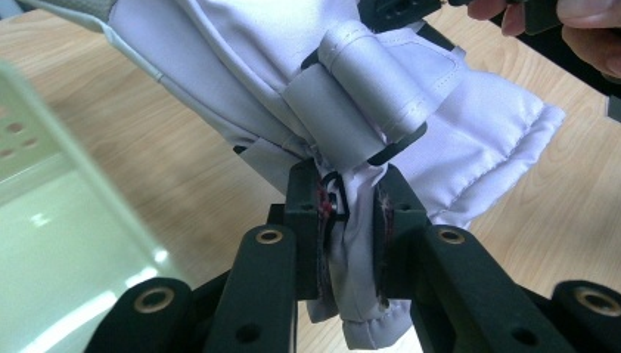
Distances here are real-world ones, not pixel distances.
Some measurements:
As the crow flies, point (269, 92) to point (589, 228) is 13.7 inches.
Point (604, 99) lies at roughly 15.5 inches from the camera.
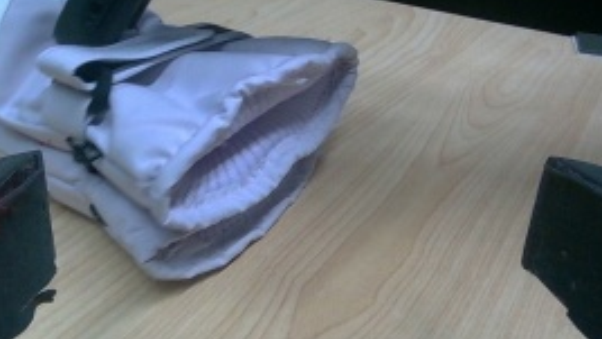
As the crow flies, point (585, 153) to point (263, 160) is 6.7 inches.
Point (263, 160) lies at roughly 7.3 inches from the camera.
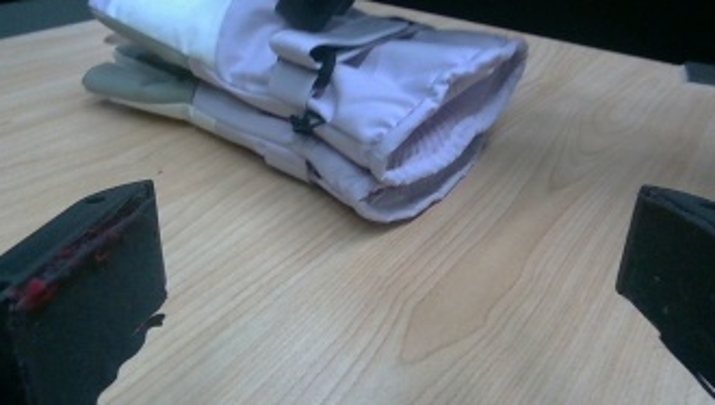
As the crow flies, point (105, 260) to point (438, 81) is 6.1 inches.
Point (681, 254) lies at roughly 3.1 inches from the camera.
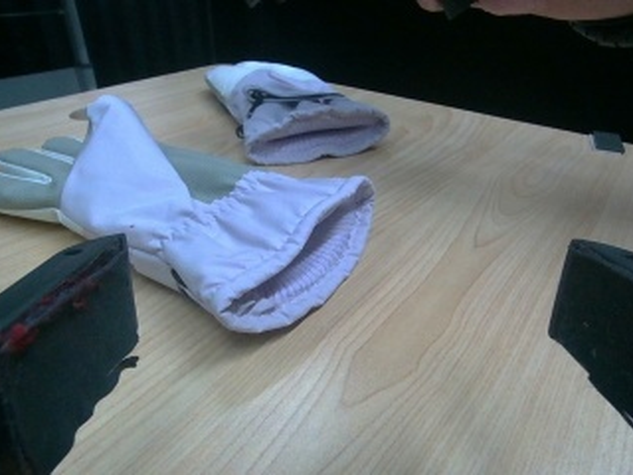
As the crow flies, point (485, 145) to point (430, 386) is 10.4 inches.
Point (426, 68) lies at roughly 21.3 inches from the camera.
